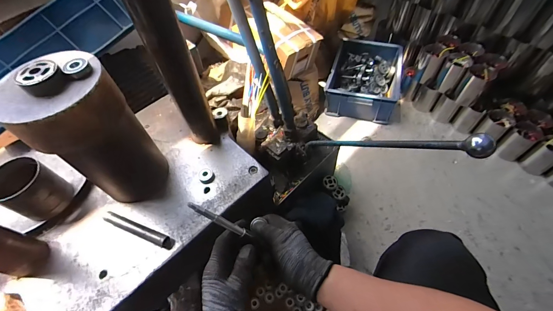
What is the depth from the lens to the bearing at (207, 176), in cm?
56.1
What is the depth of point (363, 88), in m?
1.177
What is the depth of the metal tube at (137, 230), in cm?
49.4
